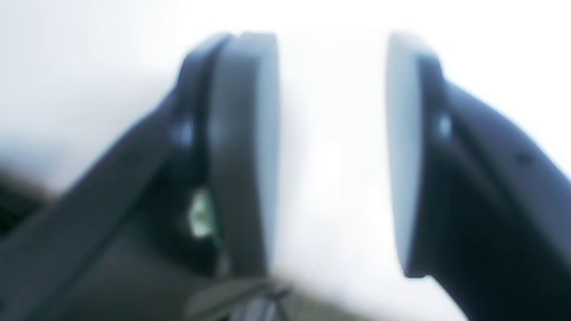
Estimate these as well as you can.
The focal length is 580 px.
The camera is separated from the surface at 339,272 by sixteen centimetres.
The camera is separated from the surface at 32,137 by eighteen centimetres.
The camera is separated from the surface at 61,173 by seventeen centimetres.
